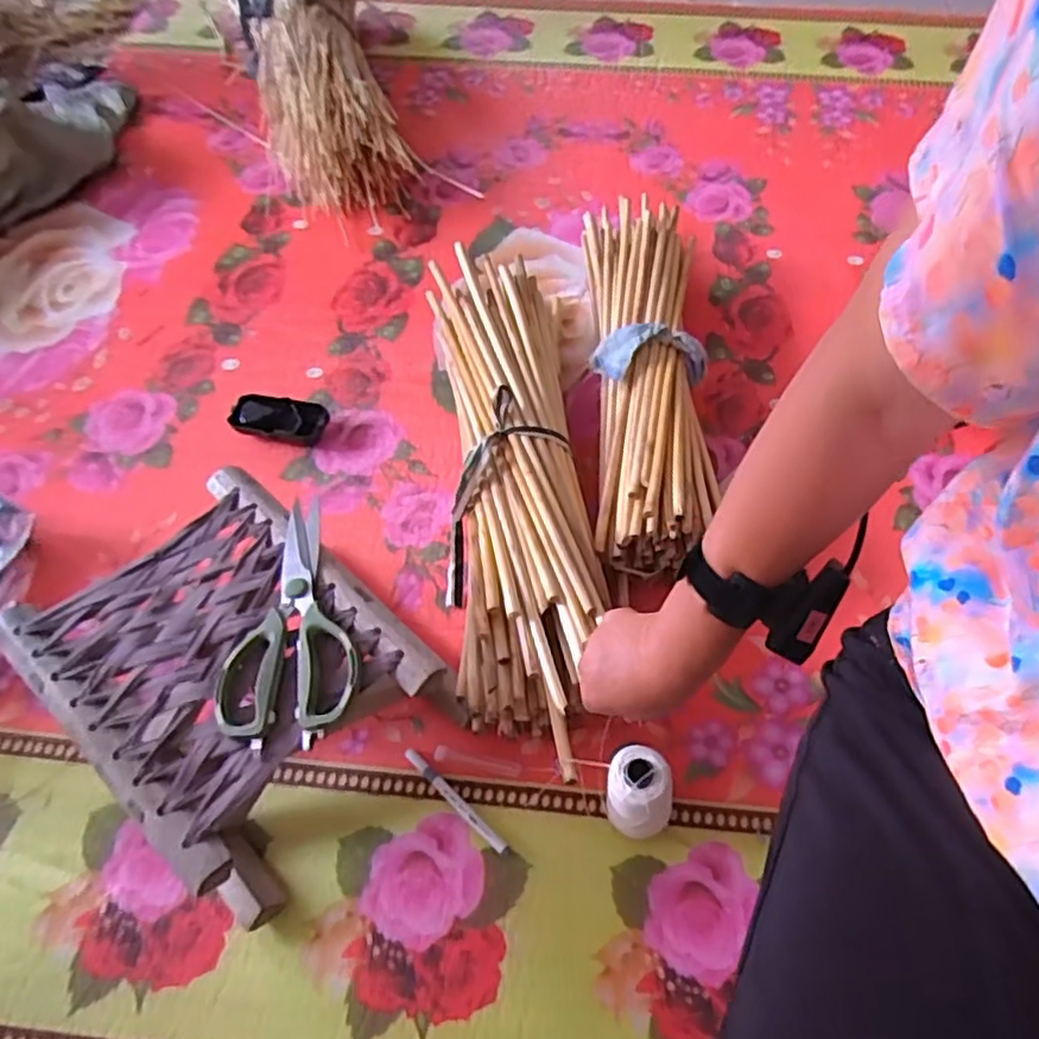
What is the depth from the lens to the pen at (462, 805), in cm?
64.9
